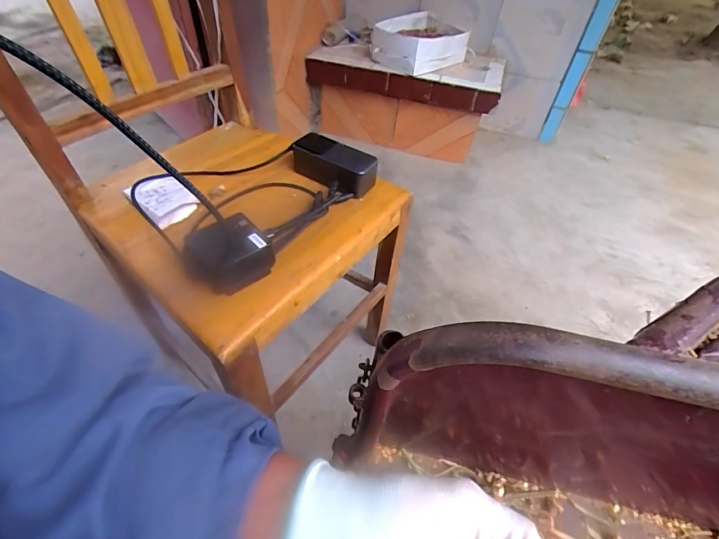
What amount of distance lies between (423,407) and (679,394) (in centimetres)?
20.9

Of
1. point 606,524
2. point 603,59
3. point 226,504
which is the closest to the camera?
point 226,504

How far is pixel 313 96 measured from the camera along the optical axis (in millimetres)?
1448

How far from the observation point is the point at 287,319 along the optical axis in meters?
0.462

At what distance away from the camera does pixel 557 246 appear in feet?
4.097

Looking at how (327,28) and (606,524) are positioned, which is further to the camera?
(327,28)

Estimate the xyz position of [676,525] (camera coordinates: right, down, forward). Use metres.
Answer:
(0.266, 0.215, 0.313)

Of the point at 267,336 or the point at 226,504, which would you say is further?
the point at 267,336

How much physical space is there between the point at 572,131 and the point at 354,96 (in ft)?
3.039

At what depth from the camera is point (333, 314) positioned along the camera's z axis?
37.10 inches

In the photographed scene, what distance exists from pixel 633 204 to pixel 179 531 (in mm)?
1681

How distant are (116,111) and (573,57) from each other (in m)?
1.486

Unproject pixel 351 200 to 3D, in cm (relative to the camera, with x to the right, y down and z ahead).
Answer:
(-1.3, -10.6, 57.6)

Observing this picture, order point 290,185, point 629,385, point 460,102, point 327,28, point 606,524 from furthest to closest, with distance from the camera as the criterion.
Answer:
point 327,28 → point 460,102 → point 290,185 → point 606,524 → point 629,385

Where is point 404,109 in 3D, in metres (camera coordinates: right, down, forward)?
(0.163, -0.583, 1.366)

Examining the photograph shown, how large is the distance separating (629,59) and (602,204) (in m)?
1.426

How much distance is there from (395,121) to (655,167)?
1070 mm

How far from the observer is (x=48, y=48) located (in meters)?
1.993

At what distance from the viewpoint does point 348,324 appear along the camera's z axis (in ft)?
2.208

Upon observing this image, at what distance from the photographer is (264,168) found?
60.8 cm

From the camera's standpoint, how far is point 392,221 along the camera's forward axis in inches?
22.85

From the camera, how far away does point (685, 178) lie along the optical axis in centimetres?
151.2

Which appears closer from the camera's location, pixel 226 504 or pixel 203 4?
pixel 226 504
